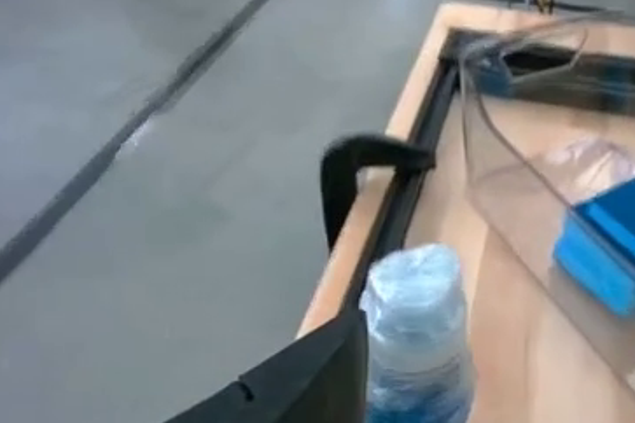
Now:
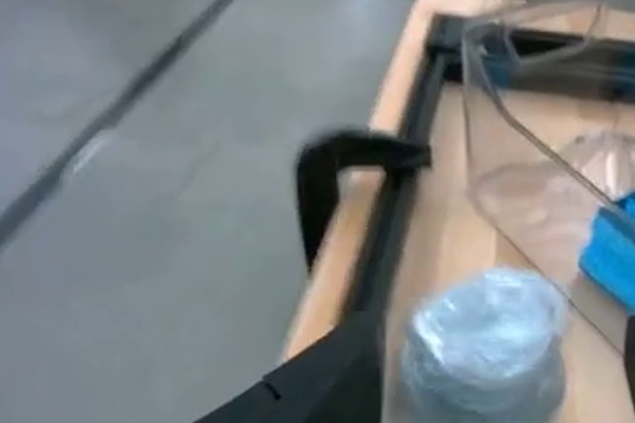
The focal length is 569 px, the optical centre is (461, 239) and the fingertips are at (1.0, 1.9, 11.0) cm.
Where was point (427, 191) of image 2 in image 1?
[432, 189]
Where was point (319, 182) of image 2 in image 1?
[340, 178]
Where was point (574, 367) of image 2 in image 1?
[538, 342]
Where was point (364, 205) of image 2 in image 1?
[377, 200]
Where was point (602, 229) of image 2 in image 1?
[570, 227]
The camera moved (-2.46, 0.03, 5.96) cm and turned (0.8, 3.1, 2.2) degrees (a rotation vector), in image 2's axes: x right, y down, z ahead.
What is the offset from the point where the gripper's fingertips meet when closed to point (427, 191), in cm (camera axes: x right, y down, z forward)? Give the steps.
Match in image 1: (432, 189)
Lens distortion: small
With the camera's turn undone = (432, 189) rotated by (-0.8, -3.1, -2.2) degrees = (399, 199)
Parallax in x = 399 − 427 = -28 px
Pixels from centre = 399 − 461 = -62 px
Depth = (focal length × move right − pixels from centre × move ahead) ÷ parallax = (569 × (-2.46) − (-62) × 5.96) ÷ (-28) = (-1399.74 − (-369.52)) ÷ (-28) = -1030.22 ÷ (-28) = 36.8 cm
Right of the camera = (x − centre x) × depth ÷ focal length = (427 − 461) × 36.8 ÷ 569 = -2.2 cm
Down from the camera = (y − centre y) × depth ÷ focal length = (191 − 239) × 36.8 ÷ 569 = -3.1 cm
Offset = (right, down, depth) − fingertips = (-2.2, -3.1, 36.8) − (1.0, 1.9, 11.0) = (-3.2, -5.0, 25.8) cm
Between the fingers? no
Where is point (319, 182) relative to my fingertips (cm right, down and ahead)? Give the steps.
Match in image 1: (340, 178)
Lens distortion: small, but the point shifts too little to triangulate reliably
Depth ≈ 34.1 cm
Right of the camera = (x − centre x) × depth ÷ focal length = (319 − 461) × 34.1 ÷ 569 = -8.5 cm
Down from the camera = (y − centre y) × depth ÷ focal length = (182 − 239) × 34.1 ÷ 569 = -3.4 cm
Offset = (right, down, depth) − fingertips = (-8.5, -3.4, 34.1) − (1.0, 1.9, 11.0) = (-9.5, -5.3, 23.1) cm
Between the fingers? no
